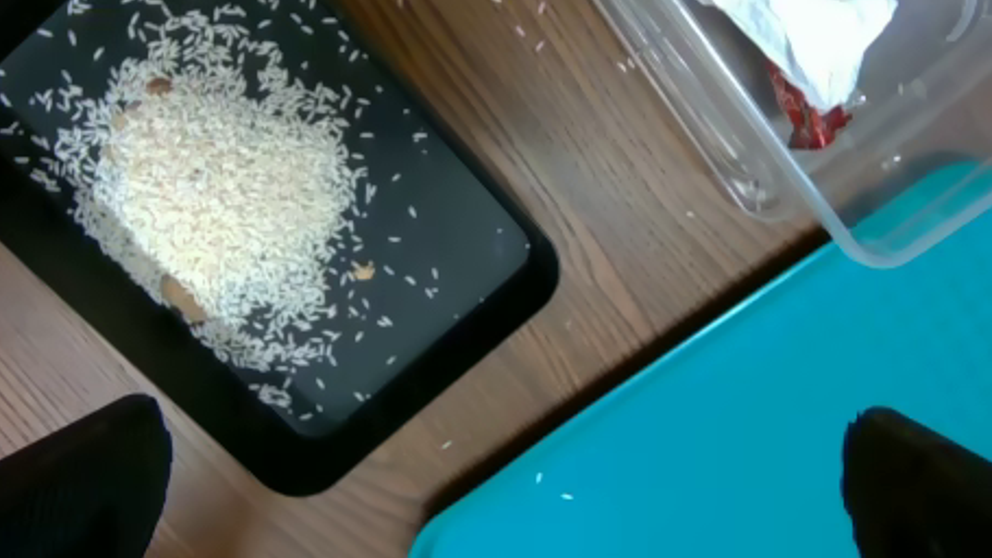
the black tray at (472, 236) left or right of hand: left
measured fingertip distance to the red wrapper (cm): 28.2
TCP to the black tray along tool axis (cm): 25.2
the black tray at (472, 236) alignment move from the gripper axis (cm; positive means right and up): [-2.1, -11.6]
